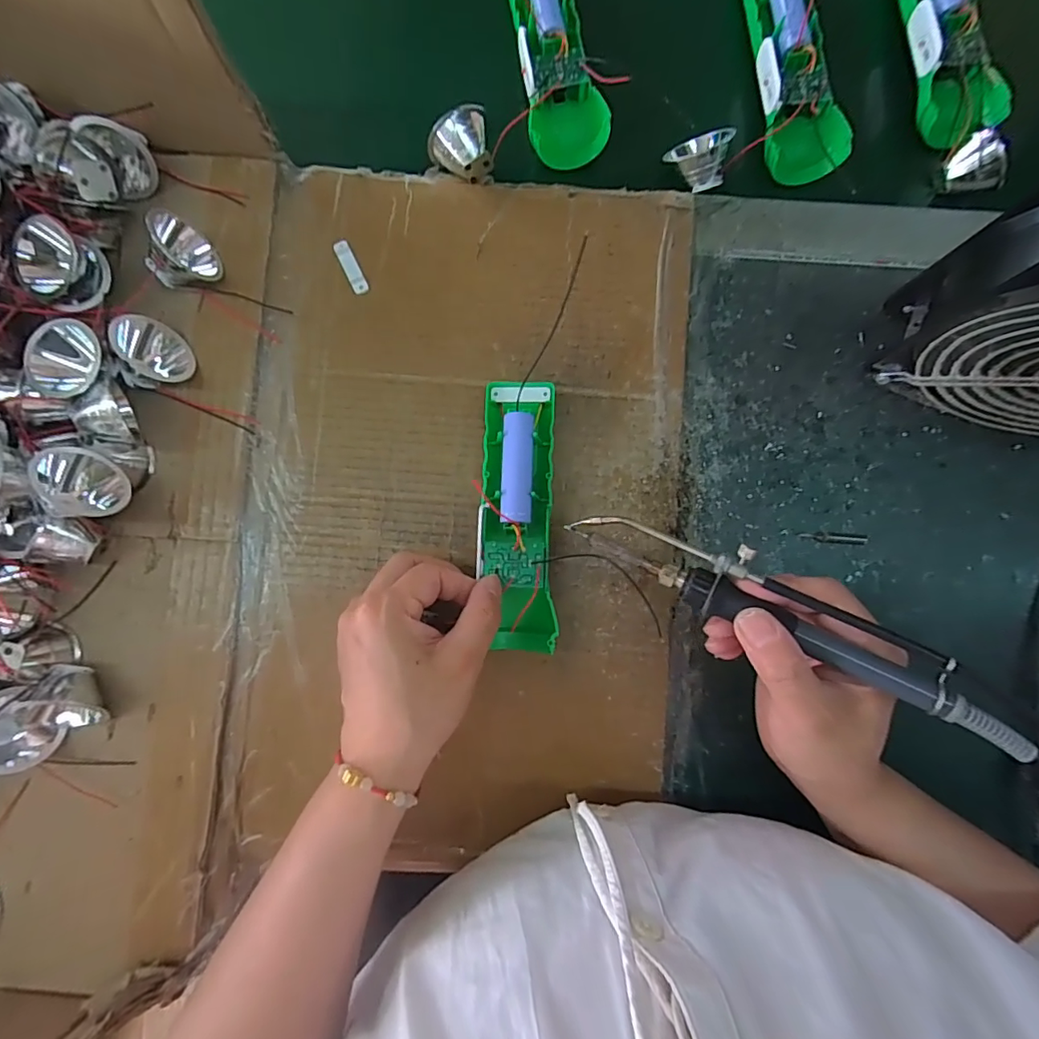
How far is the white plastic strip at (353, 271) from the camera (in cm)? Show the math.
Edges: (338, 240), (364, 294)
Actual size ≈ 3.8 cm
Size in the image = sqrt((364 - 338)^2 + (294 - 240)^2) = 60 px
Focal length ≈ 510 px
Depth = focal length * actual size / size in the image = 510 * 3.8 / 60 = 32.3 cm
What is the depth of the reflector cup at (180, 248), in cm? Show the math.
Edges: (169, 211), (169, 288)
Actual size ≈ 4.5 cm
Size in the image = 288 - 211 = 77 px
Depth = focal length * actual size / size in the image = 510 * 4.5 / 77 = 29.8 cm
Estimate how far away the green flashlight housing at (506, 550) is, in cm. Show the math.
Edges: (515, 383), (516, 649)
Actual size ≈ 15.7 cm
Size in the image = sqrt((516 - 515)^2 + (649 - 383)^2) = 266 px
Depth = focal length * actual size / size in the image = 510 * 15.7 / 266 = 30.1 cm
